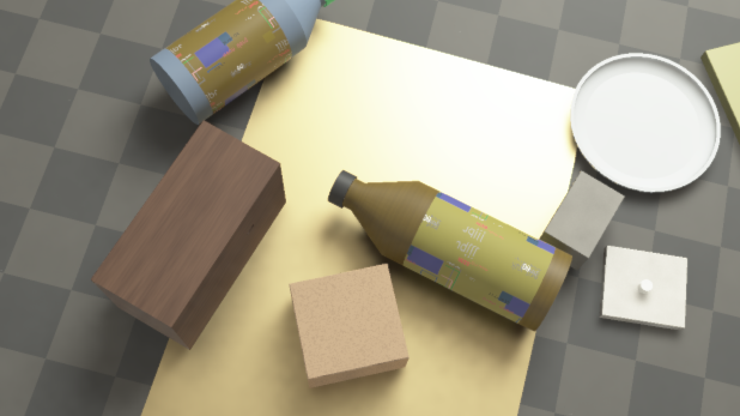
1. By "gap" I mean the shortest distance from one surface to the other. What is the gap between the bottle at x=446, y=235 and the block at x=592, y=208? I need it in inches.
0.3 inches
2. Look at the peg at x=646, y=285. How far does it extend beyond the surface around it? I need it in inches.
0.4 inches
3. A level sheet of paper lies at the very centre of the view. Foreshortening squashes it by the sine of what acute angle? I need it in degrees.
70 deg
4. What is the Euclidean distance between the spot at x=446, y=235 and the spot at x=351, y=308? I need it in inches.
3.7 inches
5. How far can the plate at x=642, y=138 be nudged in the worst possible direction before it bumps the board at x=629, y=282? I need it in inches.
2.1 inches
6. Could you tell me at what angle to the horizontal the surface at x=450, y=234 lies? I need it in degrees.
8 deg
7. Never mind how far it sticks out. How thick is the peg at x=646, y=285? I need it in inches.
0.4 inches
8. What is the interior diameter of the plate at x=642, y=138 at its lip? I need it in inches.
5.2 inches
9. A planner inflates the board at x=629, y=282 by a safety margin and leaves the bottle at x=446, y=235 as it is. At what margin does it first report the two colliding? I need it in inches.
1.6 inches
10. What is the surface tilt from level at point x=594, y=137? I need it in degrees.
1 deg
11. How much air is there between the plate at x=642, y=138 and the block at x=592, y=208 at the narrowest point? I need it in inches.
0.8 inches
